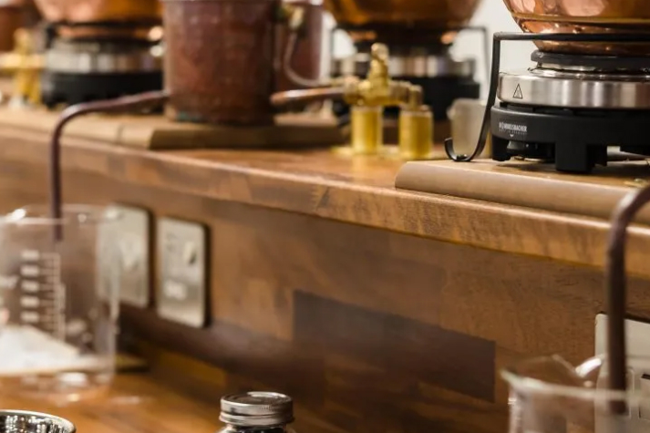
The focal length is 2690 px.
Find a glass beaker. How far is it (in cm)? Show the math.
Location: (53, 300)
Endpoints: (53, 391), (63, 208)
Apparent size = sqrt((63 - 53)**2 + (391 - 208)**2) = 183 px
Real size ~ 14.5 cm
Distance = focal length * real size / apparent size = 2690 * 14.5 / 183 = 213.1 cm
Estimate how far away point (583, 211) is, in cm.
160.2
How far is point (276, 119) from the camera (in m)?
2.132
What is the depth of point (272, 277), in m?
2.034
